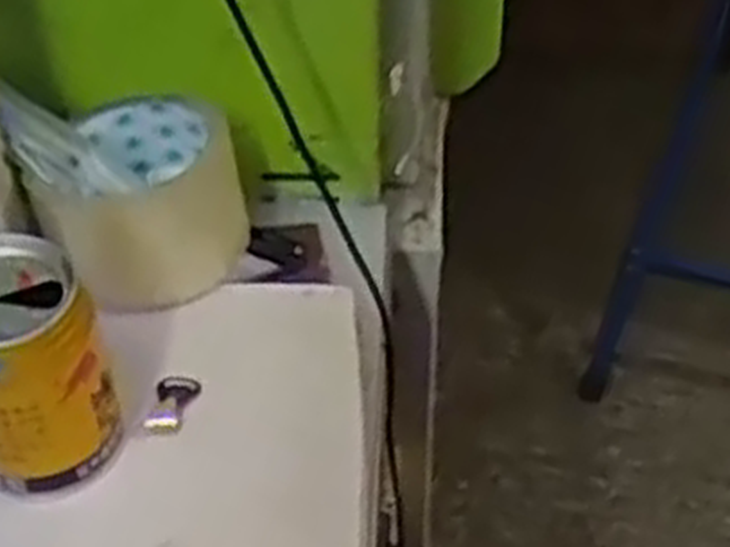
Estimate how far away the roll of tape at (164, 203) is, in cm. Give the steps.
Opposite edges: (31, 205), (247, 205)
Real size ~ 9.9 cm
Size in pixels = 247 - 31 = 216 px
Focal length ~ 1290 px
Depth = focal length * real size / size in pixels = 1290 * 9.9 / 216 = 59.1 cm
